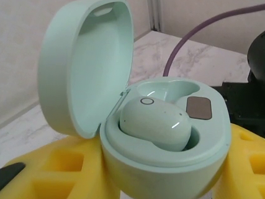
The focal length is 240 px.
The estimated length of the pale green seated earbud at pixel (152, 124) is 2.4 centimetres.
